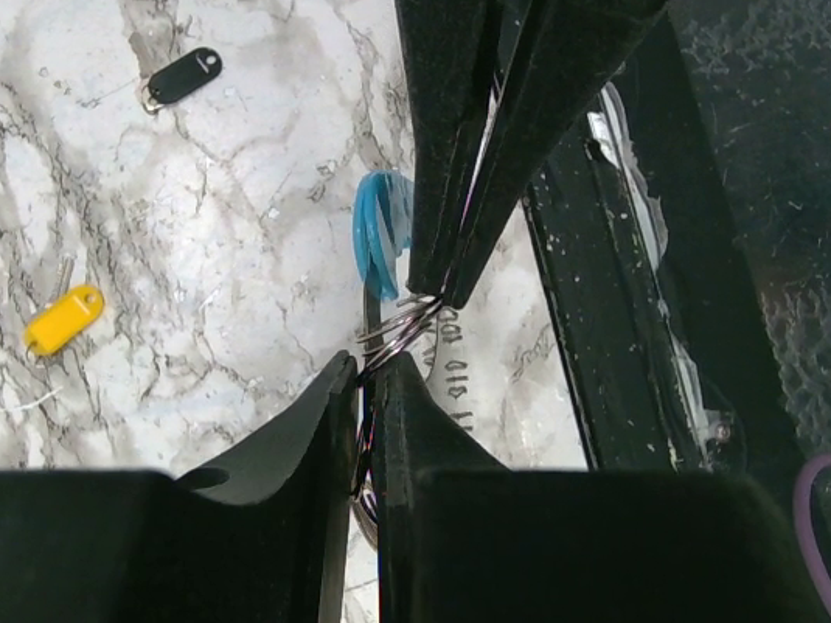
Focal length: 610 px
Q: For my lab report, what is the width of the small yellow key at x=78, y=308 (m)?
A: 0.02 meters.
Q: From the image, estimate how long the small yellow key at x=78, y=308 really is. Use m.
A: 0.05 meters.
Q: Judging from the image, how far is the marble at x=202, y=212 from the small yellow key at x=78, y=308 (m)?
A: 0.09 meters.
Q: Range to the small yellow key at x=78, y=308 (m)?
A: 0.35 meters.
